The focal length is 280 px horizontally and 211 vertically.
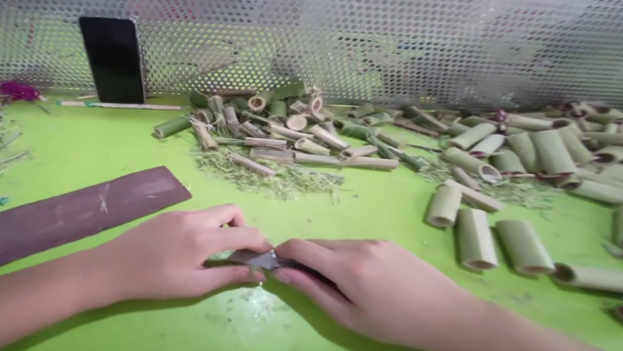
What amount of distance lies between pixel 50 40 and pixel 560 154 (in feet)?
3.163

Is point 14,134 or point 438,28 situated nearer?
point 14,134

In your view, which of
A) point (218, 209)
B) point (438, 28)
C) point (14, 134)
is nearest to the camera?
point (218, 209)

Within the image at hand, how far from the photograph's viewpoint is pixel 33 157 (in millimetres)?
248

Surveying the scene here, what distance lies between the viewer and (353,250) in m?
0.238

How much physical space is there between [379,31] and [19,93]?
0.607 metres

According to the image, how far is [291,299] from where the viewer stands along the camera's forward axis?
239 mm

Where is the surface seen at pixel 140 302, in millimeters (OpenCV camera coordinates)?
(-134, 137, 195)

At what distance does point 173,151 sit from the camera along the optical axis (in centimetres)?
33.7

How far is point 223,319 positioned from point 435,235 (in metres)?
0.254

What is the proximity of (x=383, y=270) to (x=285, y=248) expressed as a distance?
6.9cm

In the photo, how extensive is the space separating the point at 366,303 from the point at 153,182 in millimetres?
245

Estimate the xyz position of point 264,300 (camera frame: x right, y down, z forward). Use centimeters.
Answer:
(-4.3, 13.9, 24.0)

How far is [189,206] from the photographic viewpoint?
10.96 inches

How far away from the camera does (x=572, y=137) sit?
1.703 feet

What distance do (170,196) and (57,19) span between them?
0.619 metres

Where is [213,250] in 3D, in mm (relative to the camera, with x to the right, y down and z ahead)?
(-73, 75, 196)

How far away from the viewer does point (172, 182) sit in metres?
0.296

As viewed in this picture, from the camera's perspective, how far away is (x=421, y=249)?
346 millimetres

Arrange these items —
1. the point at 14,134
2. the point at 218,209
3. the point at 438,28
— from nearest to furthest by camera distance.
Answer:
the point at 218,209 < the point at 14,134 < the point at 438,28

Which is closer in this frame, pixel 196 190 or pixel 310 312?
pixel 310 312

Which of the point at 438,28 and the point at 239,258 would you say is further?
the point at 438,28

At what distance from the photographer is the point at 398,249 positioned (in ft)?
0.836
